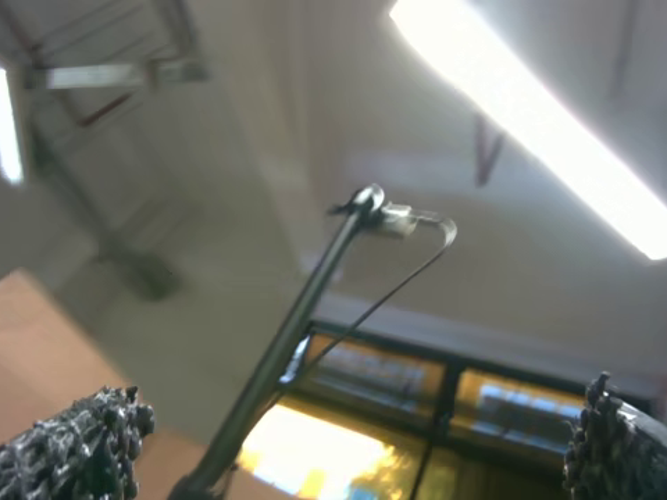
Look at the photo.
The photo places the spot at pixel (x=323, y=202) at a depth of 2.97 metres.
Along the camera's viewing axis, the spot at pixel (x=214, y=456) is 0.32 metres out.
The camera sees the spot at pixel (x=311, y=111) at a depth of 2.55 metres.
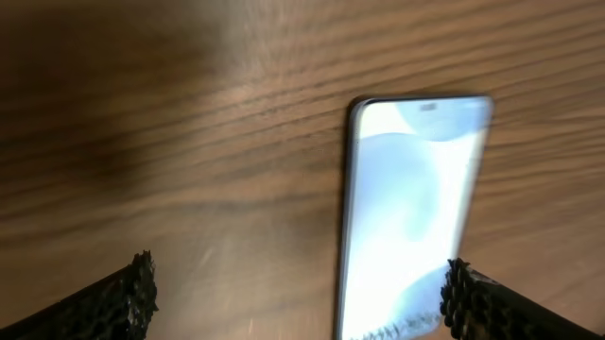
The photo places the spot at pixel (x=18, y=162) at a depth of 0.10 metres.
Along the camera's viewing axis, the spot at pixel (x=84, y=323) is 0.07 metres out.
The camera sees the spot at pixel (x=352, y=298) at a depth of 0.17 metres.
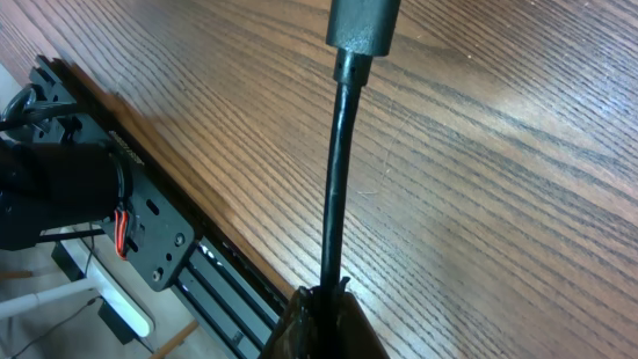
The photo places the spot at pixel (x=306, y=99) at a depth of 0.26 metres.
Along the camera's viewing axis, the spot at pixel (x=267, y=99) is 0.28 metres out.
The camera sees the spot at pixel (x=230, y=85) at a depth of 0.29 metres.
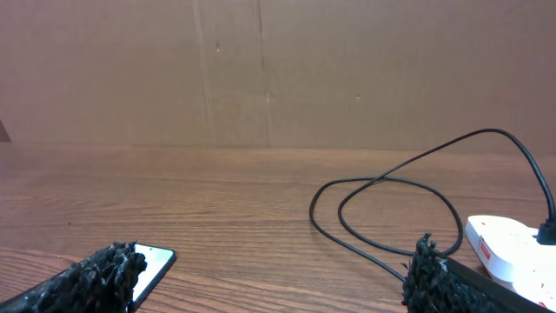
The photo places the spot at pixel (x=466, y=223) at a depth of 0.38 metres.
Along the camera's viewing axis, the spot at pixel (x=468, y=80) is 0.52 metres out.
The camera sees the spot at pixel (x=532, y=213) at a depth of 0.39 metres.
